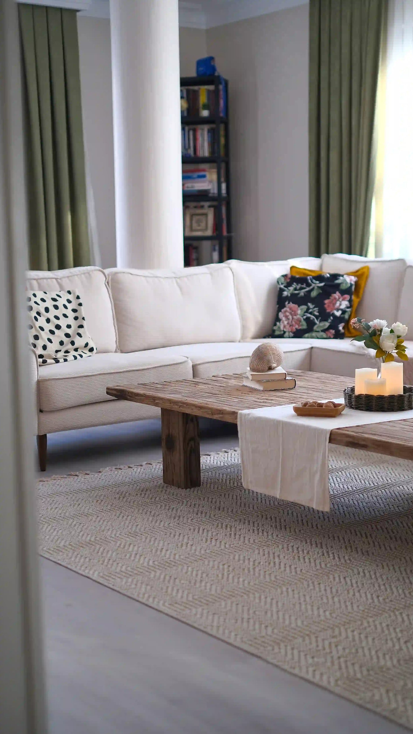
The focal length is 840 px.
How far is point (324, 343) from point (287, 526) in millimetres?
1780

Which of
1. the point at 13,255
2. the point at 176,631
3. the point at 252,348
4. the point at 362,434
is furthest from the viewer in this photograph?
the point at 252,348

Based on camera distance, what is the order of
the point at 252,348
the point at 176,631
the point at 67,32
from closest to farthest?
the point at 176,631 < the point at 252,348 < the point at 67,32

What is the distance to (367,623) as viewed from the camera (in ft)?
6.65

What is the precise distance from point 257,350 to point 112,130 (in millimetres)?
3744

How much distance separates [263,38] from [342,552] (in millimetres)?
5043

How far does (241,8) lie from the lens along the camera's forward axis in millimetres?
6565

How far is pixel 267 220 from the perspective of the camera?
6704mm

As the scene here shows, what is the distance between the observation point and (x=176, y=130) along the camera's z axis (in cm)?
531

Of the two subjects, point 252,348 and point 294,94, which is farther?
point 294,94

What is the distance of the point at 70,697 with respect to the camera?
5.62ft

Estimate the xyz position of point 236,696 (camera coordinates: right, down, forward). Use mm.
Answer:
(62, 667, 1698)

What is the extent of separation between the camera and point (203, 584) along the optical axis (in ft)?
7.54

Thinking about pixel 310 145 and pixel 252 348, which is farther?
pixel 310 145

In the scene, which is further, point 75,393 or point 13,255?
point 75,393

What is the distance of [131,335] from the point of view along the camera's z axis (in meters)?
4.33

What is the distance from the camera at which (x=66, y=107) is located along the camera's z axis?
20.2 feet

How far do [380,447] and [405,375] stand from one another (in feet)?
5.36

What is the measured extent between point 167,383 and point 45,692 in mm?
2626

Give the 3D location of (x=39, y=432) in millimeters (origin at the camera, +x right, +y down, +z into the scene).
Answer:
(-699, 272, 3511)

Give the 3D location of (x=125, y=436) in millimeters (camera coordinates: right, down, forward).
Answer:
(-413, 357, 4285)

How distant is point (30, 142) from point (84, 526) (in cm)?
392

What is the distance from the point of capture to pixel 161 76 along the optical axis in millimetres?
5178
